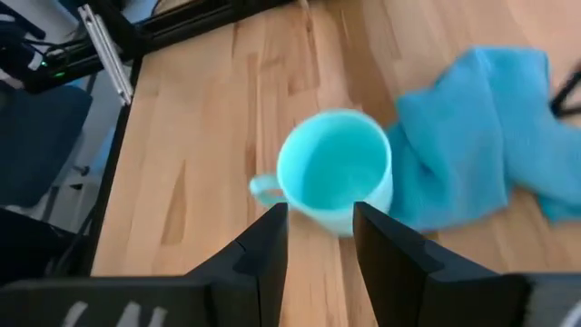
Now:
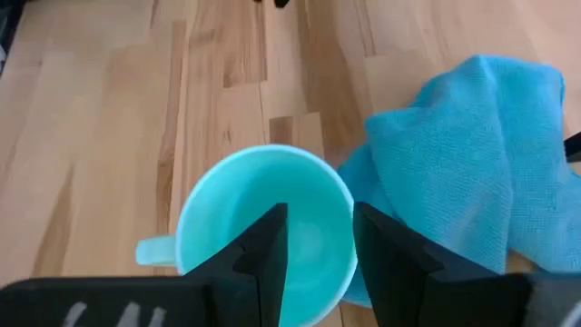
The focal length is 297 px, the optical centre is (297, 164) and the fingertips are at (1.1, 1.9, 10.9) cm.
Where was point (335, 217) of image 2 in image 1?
[379, 164]
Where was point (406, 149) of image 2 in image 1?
[426, 116]
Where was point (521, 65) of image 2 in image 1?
[510, 52]
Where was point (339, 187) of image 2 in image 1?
[382, 141]
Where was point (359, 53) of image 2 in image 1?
[387, 59]
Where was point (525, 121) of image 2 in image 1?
[514, 90]
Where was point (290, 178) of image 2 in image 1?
[346, 136]
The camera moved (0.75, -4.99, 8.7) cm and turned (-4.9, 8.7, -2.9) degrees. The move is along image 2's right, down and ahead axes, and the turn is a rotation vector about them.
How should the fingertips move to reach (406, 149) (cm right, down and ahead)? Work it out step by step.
Same point in image 1: (426, 116)
Lens distortion: small
With the camera's turn undone = (426, 116) rotated by (4.9, -8.7, 2.9) degrees = (380, 98)
Shift in y = 98 - 149 = -51 px
Pixels from centre = 98 - 164 = -66 px
Depth = (focal length * move down - pixels from centre * move ahead) / shift = (297 * (-4.99) - (-66) * 8.7) / (-51) = (-1482.03 - (-574.2)) / (-51) = -907.83 / (-51) = 17.8 cm
Right of the camera = (x - centre x) * depth / focal length = (406 - 297) * 17.8 / 297 = 6.5 cm
Down from the camera = (y - centre y) * depth / focal length = (149 - 164) * 17.8 / 297 = -0.9 cm
Offset = (right, down, depth) - fingertips = (6.5, -0.9, 17.8) - (1.1, 1.9, 10.9) = (5.4, -2.8, 6.9) cm
Between the fingers? no
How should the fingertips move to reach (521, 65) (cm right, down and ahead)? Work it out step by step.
Same point in image 1: (510, 52)
Lens distortion: small
With the camera's turn undone = (510, 52) rotated by (4.9, -8.7, 2.9) degrees = (459, 43)
Shift in x = 459 - 521 = -62 px
Pixels from centre = 459 - 297 = 162 px
Depth = (focal length * move right - pixels from centre * move ahead) / shift = (297 * 0.75 - 162 * 8.7) / (-62) = (222.75 - 1409.4) / (-62) = -1186.65 / (-62) = 19.1 cm
Right of the camera: about 14.6 cm
Down from the camera: about -6.5 cm
Offset = (right, down, depth) - fingertips = (14.6, -6.5, 19.1) - (1.1, 1.9, 10.9) = (13.5, -8.4, 8.2) cm
Between the fingers? no
